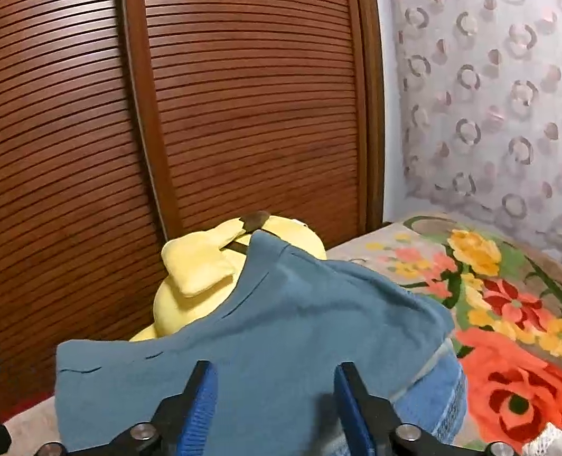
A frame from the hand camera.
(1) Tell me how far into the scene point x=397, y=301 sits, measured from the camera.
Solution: Its depth is about 17.9 cm.
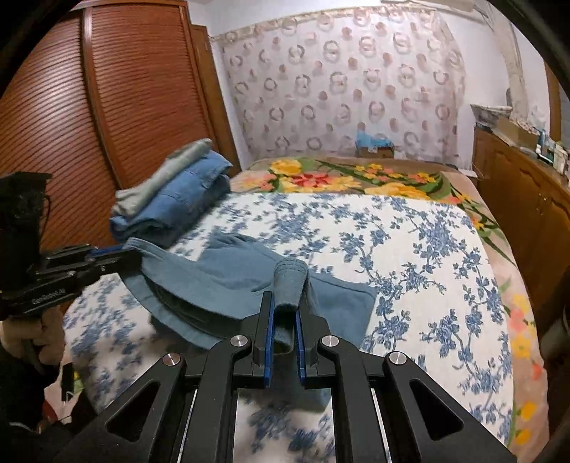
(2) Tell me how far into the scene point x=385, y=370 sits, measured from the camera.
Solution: Its depth is about 6.3 cm.
